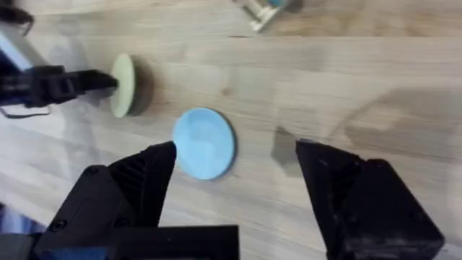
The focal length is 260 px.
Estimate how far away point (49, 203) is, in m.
0.625
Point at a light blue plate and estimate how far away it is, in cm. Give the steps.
Pixel: (204, 143)
Endpoints: (196, 107), (213, 178)
Apparent span = √((213 − 196)² + (178 − 107)²) = 73 px
Actual span ≈ 11.6 cm
Depth = focal length × actual span / apparent span = 260 × 11.6 / 73 = 41.3 cm
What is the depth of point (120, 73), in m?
0.484
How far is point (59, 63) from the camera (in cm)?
58.6
